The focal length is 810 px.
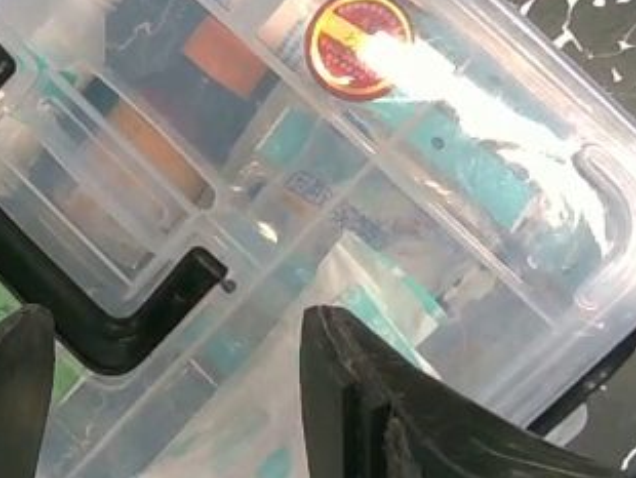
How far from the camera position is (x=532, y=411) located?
0.595 feet

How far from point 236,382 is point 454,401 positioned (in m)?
0.101

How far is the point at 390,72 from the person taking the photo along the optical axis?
0.582ft

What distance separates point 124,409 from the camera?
0.193m

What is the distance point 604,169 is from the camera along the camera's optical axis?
17.2 cm

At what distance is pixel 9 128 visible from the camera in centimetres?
18.2

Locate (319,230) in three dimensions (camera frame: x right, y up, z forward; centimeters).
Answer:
(0.0, 0.2, 18.4)

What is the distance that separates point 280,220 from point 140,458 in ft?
0.226

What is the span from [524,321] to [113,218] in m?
0.094

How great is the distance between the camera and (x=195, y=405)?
19.3 centimetres

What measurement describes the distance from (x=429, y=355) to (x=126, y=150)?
0.273ft

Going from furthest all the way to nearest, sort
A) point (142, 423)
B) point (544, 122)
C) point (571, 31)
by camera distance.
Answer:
point (571, 31) → point (142, 423) → point (544, 122)

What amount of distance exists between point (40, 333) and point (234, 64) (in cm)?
7.4

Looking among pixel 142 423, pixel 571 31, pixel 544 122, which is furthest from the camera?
pixel 571 31

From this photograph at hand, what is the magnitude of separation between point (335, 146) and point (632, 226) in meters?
0.063

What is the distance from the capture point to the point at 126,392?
0.192m

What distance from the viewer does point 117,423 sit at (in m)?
0.194

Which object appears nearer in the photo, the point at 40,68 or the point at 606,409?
the point at 40,68

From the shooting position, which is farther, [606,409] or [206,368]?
[606,409]

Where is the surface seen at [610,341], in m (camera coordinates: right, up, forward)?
(0.060, -0.021, 0.177)

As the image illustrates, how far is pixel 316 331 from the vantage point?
139mm

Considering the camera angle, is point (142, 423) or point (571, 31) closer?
point (142, 423)

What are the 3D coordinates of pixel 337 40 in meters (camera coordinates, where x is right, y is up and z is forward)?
(0.004, 0.043, 0.178)
